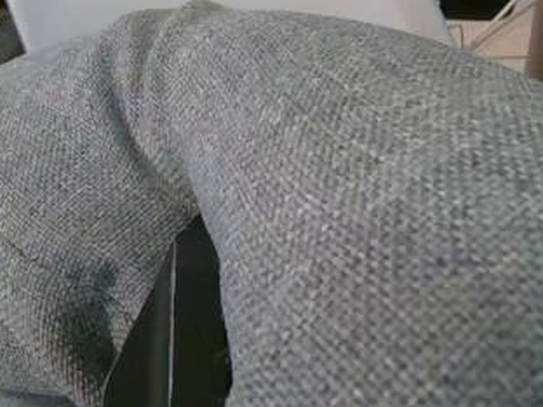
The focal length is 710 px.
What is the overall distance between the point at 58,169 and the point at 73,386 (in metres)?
0.032

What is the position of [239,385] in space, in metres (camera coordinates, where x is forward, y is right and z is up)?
(0.065, -0.003, -0.016)

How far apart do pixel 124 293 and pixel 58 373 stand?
15mm

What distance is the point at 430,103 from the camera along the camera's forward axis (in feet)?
0.237

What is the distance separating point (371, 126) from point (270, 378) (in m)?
0.026

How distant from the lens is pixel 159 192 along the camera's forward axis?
103mm

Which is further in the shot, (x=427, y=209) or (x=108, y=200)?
(x=108, y=200)

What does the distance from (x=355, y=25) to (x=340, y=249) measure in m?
0.039

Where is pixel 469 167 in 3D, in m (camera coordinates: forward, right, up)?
(0.066, 0.018, 0.003)

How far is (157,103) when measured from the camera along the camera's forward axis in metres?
0.105

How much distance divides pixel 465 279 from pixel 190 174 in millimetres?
42

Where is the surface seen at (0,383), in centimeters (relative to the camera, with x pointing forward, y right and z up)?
(11.4, -4.4, -2.9)

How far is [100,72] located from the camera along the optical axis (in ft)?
0.373

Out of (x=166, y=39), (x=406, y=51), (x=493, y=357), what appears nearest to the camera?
(x=493, y=357)

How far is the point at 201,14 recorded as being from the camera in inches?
4.44

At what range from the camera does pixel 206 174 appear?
0.084 meters

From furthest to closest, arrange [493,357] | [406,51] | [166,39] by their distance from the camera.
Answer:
[166,39]
[406,51]
[493,357]

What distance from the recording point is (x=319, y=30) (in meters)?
0.091

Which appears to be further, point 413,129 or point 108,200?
point 108,200

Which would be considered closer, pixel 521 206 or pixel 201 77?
pixel 521 206

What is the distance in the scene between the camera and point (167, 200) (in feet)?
0.335

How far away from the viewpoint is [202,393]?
68mm
